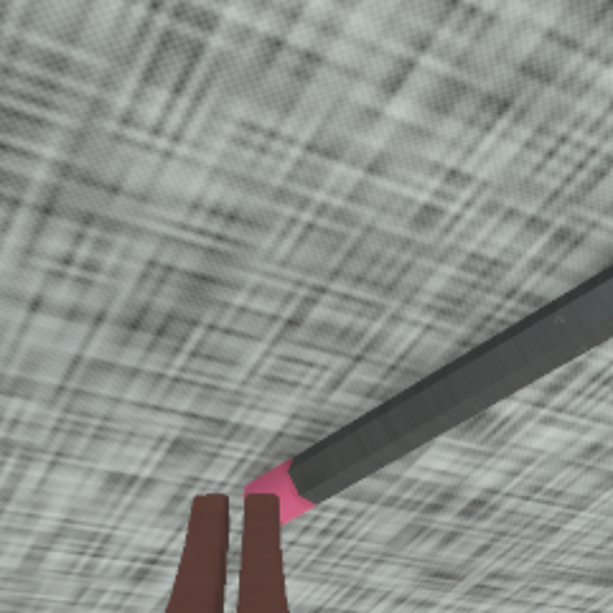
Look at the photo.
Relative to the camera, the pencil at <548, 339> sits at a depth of 0.174 m.
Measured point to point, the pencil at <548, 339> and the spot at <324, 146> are 0.056 m apart.
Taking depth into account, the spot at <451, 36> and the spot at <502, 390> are 0.070 m apart.
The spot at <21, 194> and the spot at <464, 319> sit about 0.079 m from each other.
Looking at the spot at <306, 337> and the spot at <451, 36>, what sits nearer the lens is the spot at <451, 36>.
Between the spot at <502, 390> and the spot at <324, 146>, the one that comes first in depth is the spot at <324, 146>.
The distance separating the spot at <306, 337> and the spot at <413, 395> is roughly 0.024 m.
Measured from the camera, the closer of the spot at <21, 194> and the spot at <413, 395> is the spot at <21, 194>.
